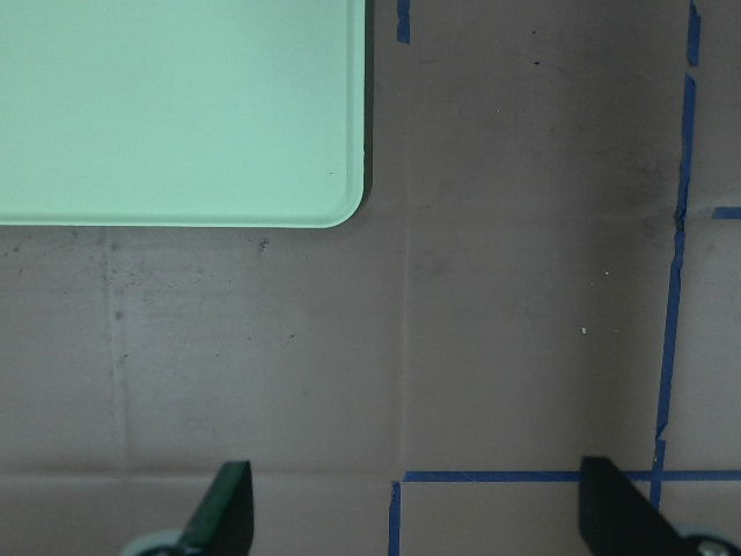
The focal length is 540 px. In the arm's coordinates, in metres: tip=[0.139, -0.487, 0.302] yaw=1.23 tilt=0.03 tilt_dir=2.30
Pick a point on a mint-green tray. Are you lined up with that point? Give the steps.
Mint-green tray: pixel (153, 112)
Where the gripper would land: (384, 321)
Error right in the image ≈ -0.182 m
Error up in the image ≈ 0.175 m
Image right, in the arm's axes = (cos(yaw), sin(yaw)) = (cos(1.23), sin(1.23)) = (0.334, 0.942)
Image up, in the arm's axes = (-sin(yaw), cos(yaw)) = (-0.942, 0.334)
Move = error right * image right + error up * image up = -0.182 * (0.334, 0.942) + 0.175 * (-0.942, 0.334) = (-0.226, -0.113) m
Target = tip + move = (0.139, -0.487) + (-0.226, -0.113) = (-0.087, -0.600) m
Length of the move = sqrt((-0.226)^2 + (-0.113)^2) = 0.253 m
Lined up (within 0.02 m)? 0.253 >= 0.02, so no
